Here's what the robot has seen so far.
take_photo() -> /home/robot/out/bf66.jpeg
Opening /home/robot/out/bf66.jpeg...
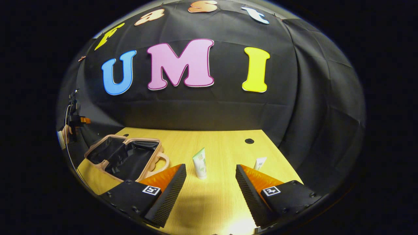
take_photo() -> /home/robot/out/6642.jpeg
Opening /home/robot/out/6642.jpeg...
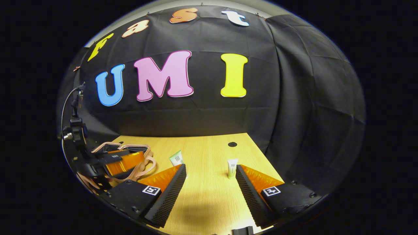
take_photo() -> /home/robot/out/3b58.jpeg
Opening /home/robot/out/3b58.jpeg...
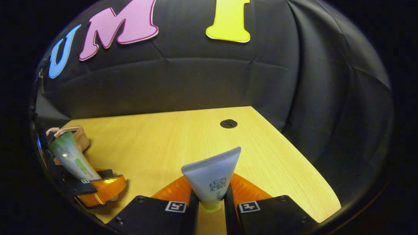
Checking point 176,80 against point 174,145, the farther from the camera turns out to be point 176,80.
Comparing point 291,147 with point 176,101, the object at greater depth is point 176,101.
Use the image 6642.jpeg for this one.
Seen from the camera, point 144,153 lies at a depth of 42 centimetres.
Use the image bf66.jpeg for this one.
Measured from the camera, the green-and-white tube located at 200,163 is 29 centimetres away.
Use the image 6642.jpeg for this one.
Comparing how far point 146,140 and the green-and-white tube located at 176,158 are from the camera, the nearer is the green-and-white tube located at 176,158.
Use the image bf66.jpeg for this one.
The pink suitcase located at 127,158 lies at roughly 38 centimetres from the camera.
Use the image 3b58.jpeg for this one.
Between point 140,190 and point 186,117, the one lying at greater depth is point 186,117.
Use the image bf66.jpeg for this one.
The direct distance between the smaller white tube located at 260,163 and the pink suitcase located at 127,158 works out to 59 centimetres.
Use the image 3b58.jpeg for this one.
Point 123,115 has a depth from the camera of 44 centimetres.
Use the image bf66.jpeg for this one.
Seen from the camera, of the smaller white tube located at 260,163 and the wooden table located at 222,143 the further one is the wooden table.
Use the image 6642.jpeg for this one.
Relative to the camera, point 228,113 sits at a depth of 64 centimetres.
